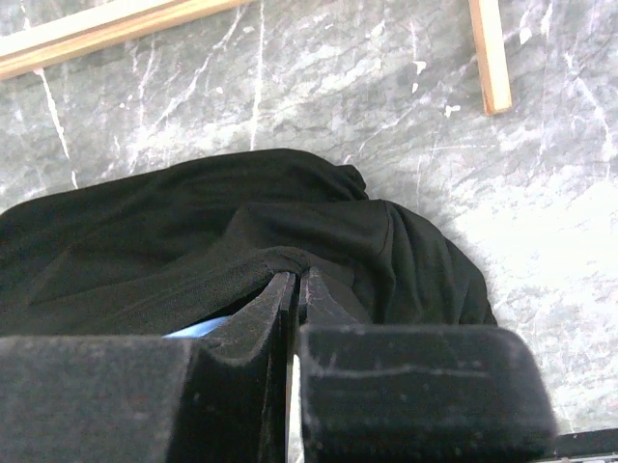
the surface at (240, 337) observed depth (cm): 8.1
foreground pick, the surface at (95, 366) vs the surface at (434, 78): surface at (95, 366)
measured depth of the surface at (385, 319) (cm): 29.1
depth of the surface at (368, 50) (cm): 29.9
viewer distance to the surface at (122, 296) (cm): 29.1
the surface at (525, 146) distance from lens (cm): 28.9
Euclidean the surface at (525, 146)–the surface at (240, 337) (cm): 28.6
